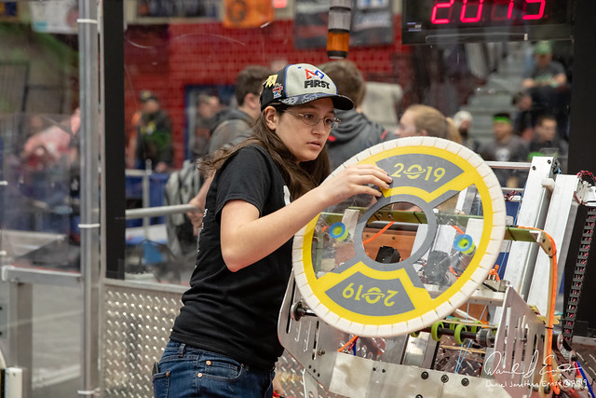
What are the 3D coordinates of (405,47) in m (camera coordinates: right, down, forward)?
(0.61, -0.86, 4.21)

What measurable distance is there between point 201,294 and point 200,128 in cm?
337

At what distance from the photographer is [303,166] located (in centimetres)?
234

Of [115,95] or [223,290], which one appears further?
[115,95]

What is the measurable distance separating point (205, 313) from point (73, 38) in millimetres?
2534

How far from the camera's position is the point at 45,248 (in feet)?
13.8

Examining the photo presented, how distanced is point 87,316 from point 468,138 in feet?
9.72

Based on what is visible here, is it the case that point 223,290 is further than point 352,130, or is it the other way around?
point 352,130

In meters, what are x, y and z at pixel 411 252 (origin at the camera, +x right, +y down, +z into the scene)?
(0.30, 0.14, 1.95)

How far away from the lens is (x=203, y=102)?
540 cm

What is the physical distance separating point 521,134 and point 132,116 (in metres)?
2.40

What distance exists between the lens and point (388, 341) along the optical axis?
2211mm

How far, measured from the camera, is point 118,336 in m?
3.98

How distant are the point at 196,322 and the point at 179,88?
3484mm

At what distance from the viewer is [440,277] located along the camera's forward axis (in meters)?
1.80

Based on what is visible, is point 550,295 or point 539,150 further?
point 539,150

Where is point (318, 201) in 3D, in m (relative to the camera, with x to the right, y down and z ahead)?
(0.05, 0.01, 1.78)

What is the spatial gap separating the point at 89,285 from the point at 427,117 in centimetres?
211

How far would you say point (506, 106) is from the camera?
5.39 meters

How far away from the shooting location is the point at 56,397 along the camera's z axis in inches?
166

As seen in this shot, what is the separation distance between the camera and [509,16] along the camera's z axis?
12.1 feet
